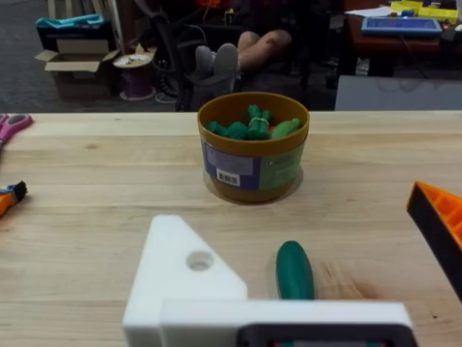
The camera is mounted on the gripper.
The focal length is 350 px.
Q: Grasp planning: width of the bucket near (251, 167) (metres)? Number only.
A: 0.12
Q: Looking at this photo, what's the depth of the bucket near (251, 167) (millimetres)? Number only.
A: 405
